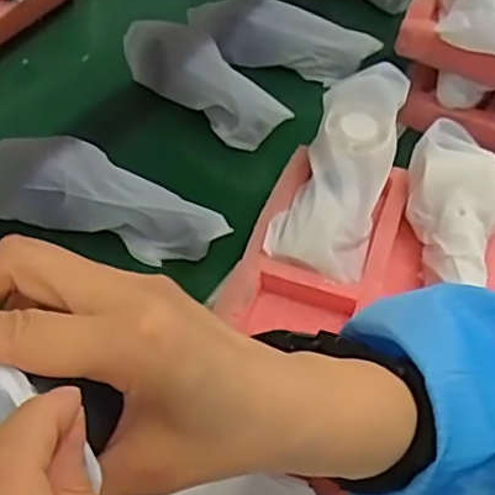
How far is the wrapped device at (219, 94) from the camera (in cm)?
67.7
